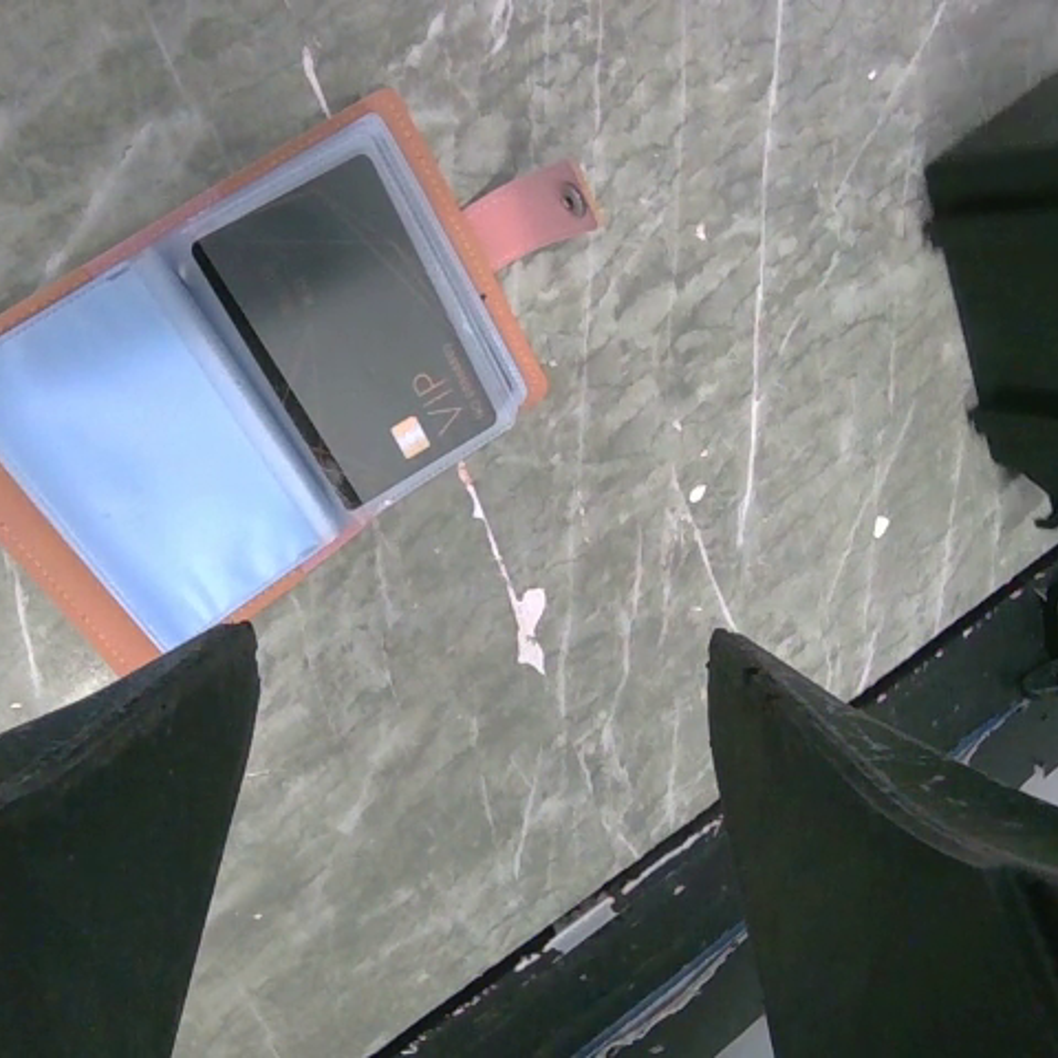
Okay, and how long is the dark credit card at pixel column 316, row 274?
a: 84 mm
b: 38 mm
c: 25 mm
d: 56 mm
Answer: a
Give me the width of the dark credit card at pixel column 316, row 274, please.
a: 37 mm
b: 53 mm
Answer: b
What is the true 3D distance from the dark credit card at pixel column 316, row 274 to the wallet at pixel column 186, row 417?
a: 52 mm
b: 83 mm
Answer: a
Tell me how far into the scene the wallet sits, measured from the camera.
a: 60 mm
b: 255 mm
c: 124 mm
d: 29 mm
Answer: b
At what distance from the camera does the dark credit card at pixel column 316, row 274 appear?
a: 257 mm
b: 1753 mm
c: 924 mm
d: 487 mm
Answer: a
